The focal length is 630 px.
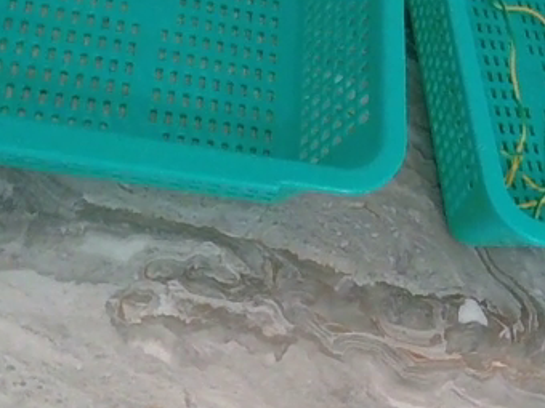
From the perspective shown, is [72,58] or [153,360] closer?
[153,360]

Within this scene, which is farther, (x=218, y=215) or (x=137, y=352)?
(x=218, y=215)

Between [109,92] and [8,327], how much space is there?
15.2 centimetres

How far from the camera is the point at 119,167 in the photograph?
27.6cm

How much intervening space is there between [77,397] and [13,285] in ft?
0.23

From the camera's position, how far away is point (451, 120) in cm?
39.7

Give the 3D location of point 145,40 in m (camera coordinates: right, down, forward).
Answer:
(-0.080, -0.103, 0.422)

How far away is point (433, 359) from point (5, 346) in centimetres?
24.3

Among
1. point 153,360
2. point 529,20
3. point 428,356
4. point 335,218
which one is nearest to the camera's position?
point 153,360

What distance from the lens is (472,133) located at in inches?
12.79

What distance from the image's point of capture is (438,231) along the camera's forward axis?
41.8 cm

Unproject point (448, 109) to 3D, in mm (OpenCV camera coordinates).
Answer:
(113, -61, 401)

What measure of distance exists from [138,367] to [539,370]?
25.4 cm

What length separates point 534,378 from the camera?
389 millimetres

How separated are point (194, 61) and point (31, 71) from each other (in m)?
0.10

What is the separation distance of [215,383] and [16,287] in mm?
117

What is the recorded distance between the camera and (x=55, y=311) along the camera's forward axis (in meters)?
0.35

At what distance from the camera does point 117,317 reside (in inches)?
13.81

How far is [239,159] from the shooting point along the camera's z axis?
286 mm

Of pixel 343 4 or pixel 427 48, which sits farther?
pixel 427 48

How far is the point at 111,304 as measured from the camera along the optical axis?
0.35 metres

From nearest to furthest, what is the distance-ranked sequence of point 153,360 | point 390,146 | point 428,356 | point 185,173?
point 185,173, point 390,146, point 153,360, point 428,356

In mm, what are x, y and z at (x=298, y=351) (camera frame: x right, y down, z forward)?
(16, 87, 364)
